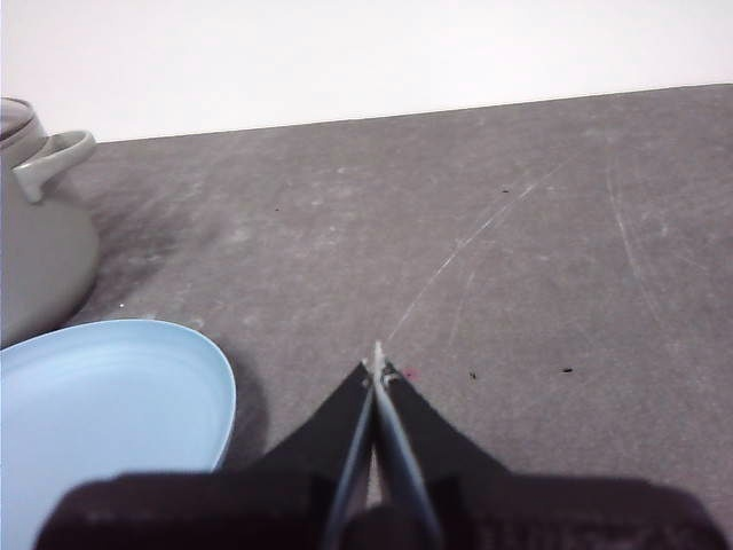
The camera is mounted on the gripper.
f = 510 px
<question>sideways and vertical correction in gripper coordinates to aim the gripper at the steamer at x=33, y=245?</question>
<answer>Left: 8.7 inches; down: 1.3 inches.</answer>
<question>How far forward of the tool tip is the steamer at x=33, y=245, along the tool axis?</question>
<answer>Approx. 8.1 inches.</answer>
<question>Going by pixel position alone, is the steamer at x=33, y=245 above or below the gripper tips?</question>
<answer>Above.</answer>
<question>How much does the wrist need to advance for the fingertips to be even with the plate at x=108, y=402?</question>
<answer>Approx. 5.5 inches.</answer>
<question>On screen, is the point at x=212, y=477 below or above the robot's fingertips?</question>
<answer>Below.</answer>
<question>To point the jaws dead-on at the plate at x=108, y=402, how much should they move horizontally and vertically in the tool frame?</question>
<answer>Left: 6.1 inches; down: 4.2 inches.</answer>
